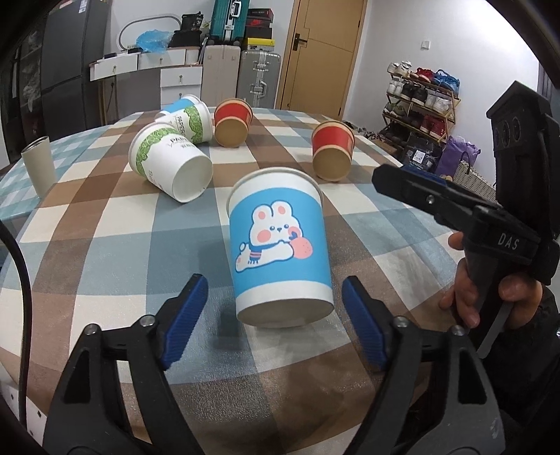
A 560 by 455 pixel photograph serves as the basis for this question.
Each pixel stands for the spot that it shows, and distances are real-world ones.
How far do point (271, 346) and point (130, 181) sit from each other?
0.272m

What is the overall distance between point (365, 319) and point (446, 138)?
2.115 meters

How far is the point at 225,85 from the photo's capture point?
5.587 ft

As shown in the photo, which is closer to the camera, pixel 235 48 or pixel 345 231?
pixel 345 231

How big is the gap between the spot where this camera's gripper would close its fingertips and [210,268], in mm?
67

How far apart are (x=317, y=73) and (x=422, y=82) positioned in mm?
1453

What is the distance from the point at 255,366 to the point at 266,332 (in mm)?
27

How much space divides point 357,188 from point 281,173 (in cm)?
22.9

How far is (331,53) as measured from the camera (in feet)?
7.009

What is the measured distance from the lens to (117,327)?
11.0cm

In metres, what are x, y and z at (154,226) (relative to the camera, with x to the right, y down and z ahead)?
(-0.123, 0.004, 0.195)

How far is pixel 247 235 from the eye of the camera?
11.5cm

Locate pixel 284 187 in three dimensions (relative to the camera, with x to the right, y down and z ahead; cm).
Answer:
(0.5, -2.0, 12.4)

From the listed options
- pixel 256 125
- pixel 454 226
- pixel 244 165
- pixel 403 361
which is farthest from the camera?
pixel 256 125

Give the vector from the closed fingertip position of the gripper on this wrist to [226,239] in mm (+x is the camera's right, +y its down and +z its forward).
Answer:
(-45, -18, 69)

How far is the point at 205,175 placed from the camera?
0.761 ft

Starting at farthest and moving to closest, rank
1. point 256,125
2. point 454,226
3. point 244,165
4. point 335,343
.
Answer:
point 256,125
point 244,165
point 335,343
point 454,226

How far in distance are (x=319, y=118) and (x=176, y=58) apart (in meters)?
1.809

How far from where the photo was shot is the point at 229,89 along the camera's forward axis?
68.58 inches

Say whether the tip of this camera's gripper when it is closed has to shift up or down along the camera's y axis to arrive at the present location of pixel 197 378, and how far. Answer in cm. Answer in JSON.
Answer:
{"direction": "down", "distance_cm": 6.2}

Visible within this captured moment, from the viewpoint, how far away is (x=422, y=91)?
1.374 metres

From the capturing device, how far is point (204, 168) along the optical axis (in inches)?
8.84

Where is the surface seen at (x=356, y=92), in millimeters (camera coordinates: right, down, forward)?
(1176, -1886, 2552)

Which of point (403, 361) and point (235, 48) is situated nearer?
point (403, 361)

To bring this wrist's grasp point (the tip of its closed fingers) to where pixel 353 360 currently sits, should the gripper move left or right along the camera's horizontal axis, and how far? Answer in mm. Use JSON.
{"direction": "right", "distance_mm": 56}

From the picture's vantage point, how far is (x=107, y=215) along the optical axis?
19.3 cm
